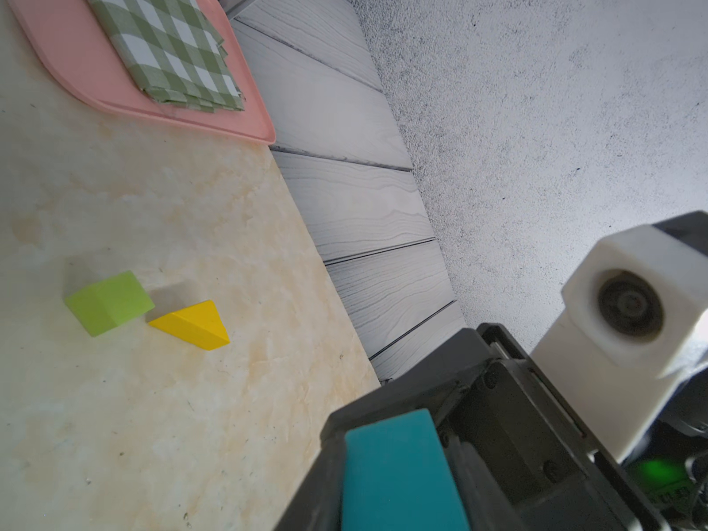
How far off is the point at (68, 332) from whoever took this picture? 22.1cm
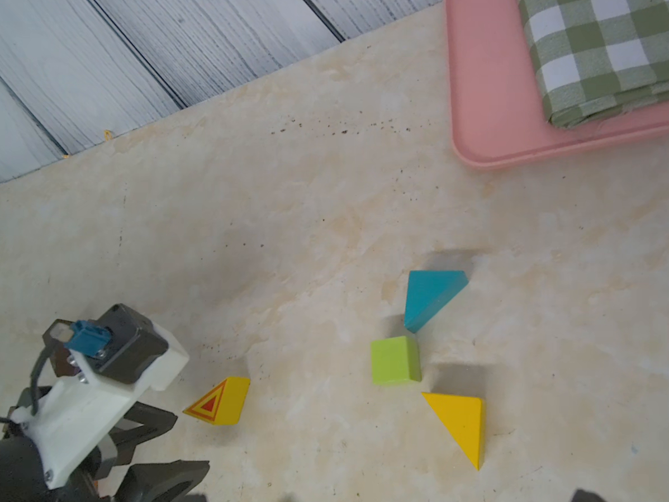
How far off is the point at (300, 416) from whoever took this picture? 31.4cm
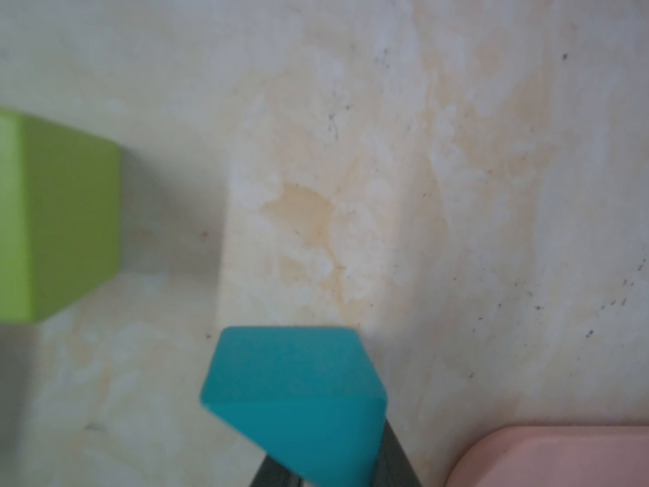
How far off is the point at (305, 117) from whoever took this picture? 7.8cm
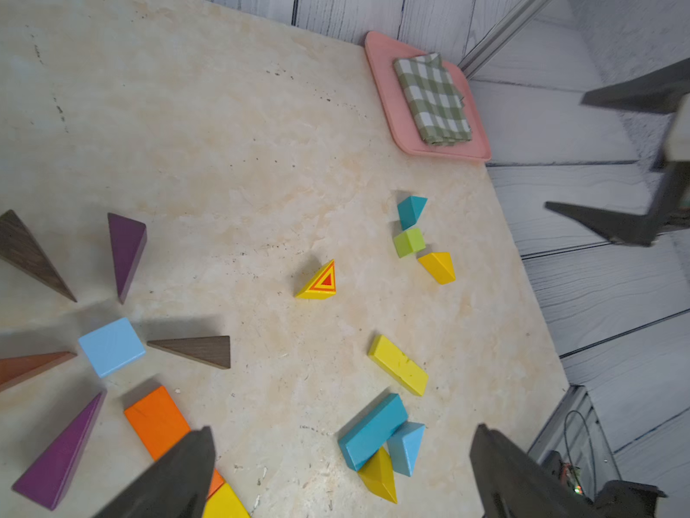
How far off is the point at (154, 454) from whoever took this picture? 20.0cm
